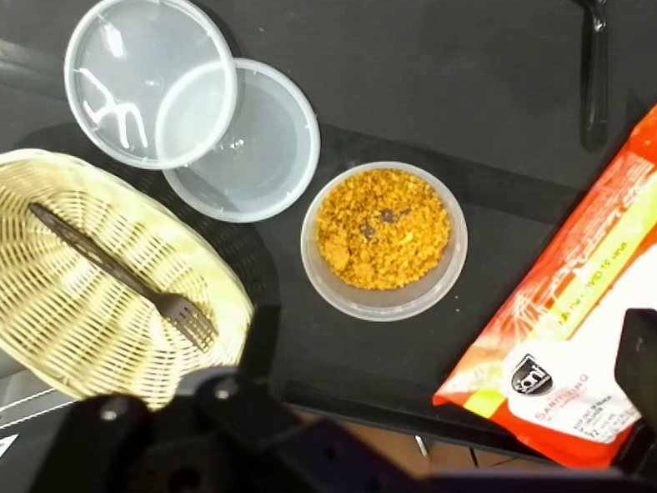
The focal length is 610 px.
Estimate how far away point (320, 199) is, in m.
0.429
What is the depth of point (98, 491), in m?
0.086
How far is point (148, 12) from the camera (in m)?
0.417
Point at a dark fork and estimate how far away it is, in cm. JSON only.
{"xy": [107, 264], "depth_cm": 47.4}
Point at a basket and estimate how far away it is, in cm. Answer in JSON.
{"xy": [57, 304], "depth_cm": 48.3}
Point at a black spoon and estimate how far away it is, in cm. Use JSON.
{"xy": [594, 53], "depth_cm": 42.4}
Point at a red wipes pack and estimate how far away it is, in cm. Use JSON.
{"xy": [598, 295], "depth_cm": 43.2}
